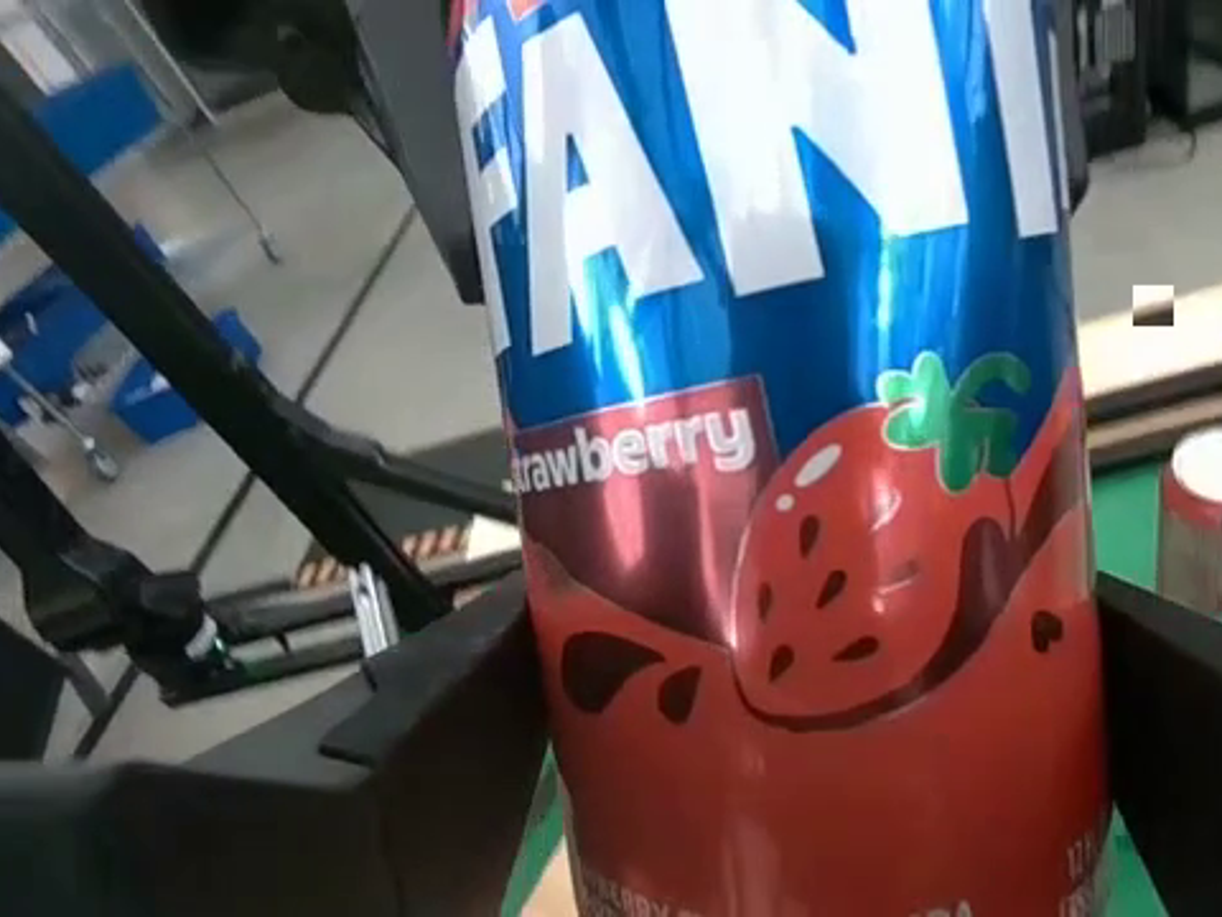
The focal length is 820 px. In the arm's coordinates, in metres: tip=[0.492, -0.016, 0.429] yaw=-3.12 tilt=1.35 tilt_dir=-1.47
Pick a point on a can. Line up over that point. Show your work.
Can: at (767, 182)
Spot straight below the gripper: (808, 602)
Gap right in the picture ≈ 0.011 m, ignoring height (the point only appears left of the landing spot because of the viewpoint)
Gap up in the picture ≈ -0.007 m, ignoring height (the point only appears above the landing spot because of the viewpoint)
Picture right, in the arm's axes = (cos(yaw), sin(yaw)) = (cos(-3.12), sin(-3.12)) = (-1.000, -0.022)
Picture up, in the arm's axes = (-sin(yaw), cos(yaw)) = (0.022, -1.000)
Move = gap right · picture right + gap up · picture up = 0.011 · (-1.000, -0.022) + (-0.007) · (0.022, -1.000) = (-0.011, 0.007) m
Goal = tip + move = (0.492, -0.016) + (-0.011, 0.007) = (0.481, -0.009) m
Length of the move = √((-0.011)² + 0.007²) = 0.013 m
Lined up before the move (within 0.02 m)? 0.013 < 0.02, so yes
